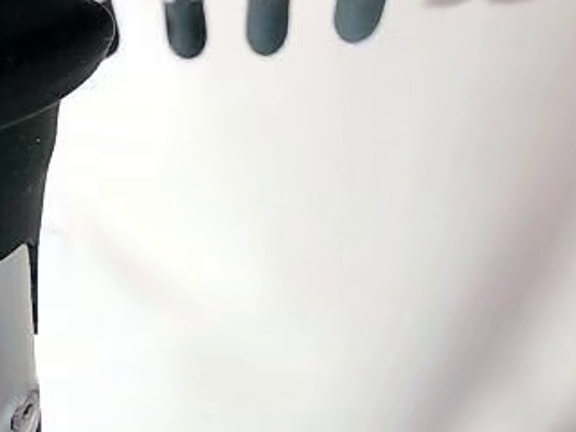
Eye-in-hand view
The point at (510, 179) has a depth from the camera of 32.6 centimetres.
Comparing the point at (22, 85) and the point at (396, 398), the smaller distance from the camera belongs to the point at (22, 85).
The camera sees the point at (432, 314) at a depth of 34.0 centimetres.
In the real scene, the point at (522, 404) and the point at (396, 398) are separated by 7.9 centimetres, point to point.
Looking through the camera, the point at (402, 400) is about 35.0 centimetres away.
